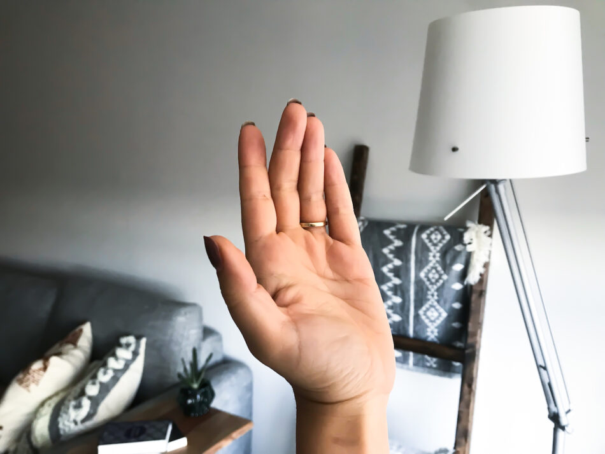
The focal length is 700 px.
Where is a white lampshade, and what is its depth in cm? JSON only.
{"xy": [502, 95], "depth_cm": 158.7}
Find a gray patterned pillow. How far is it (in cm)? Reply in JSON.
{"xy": [88, 398], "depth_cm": 219.5}
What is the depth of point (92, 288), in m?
2.74
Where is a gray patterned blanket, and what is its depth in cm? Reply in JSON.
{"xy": [421, 286], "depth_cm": 218.9}
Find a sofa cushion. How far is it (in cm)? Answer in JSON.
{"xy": [133, 319], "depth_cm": 253.1}
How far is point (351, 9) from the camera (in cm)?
229.0
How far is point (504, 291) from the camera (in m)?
2.17
